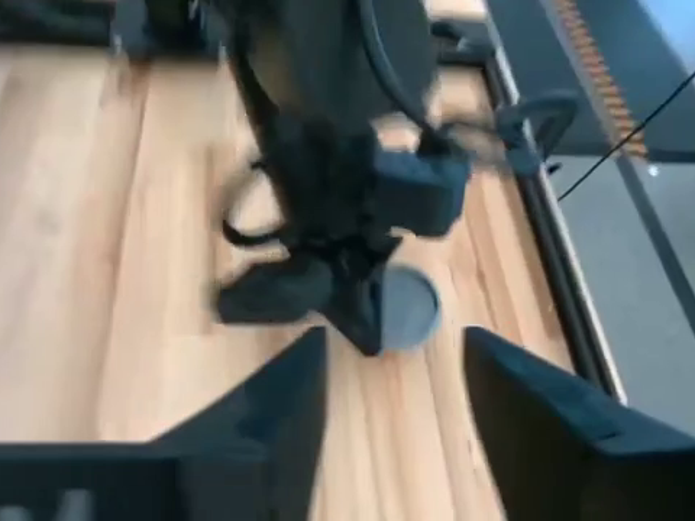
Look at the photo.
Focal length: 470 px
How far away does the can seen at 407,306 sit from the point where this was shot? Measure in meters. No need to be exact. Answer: Roughly 0.38 m.
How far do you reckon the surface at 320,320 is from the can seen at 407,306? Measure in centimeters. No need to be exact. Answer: Roughly 7 cm.
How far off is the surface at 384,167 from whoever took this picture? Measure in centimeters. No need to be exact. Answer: Roughly 25 cm.
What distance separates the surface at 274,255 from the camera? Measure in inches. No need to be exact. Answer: Roughly 17 in.
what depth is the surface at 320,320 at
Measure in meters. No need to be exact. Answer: Roughly 0.40 m.
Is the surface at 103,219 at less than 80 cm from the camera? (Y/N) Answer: Y.
